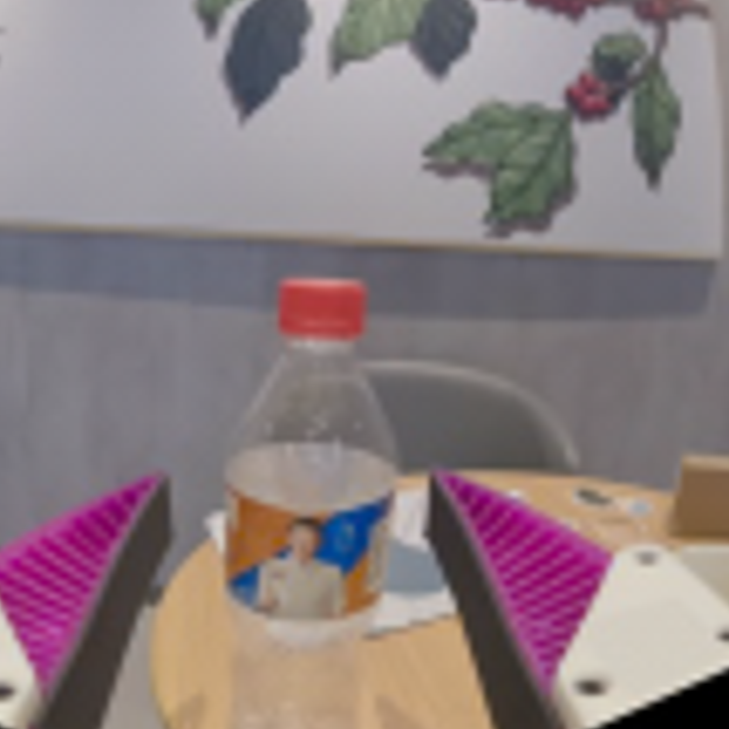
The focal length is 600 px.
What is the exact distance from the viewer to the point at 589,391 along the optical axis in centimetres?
149.4

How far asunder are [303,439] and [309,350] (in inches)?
1.32

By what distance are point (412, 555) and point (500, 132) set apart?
42.69 inches

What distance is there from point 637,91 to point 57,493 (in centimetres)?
187.3

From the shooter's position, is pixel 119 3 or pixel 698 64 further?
pixel 698 64

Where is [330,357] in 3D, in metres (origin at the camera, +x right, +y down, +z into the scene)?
(-0.012, -0.002, 0.215)

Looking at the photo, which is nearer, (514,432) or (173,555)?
(514,432)

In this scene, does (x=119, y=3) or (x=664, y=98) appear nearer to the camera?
(x=119, y=3)

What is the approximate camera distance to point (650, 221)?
1.376 meters

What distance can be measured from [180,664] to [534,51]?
55.50 inches

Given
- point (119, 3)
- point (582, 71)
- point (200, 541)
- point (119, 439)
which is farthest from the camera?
point (200, 541)

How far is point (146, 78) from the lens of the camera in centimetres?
119.5

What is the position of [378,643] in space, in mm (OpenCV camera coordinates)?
(14, 193, 377)

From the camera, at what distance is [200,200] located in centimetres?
127.5

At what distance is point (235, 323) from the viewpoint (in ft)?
4.539

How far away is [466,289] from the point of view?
1.393 metres

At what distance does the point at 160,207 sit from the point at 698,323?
1.455 metres

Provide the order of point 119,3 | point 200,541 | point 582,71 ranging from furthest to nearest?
point 200,541, point 582,71, point 119,3

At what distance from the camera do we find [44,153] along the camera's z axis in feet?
3.995

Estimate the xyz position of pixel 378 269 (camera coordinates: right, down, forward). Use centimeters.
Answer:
(3.3, -21.8, 136.6)

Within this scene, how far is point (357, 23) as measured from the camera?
120.2cm

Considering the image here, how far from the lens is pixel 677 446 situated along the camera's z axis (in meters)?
1.578

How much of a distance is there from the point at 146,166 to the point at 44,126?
11.65 inches
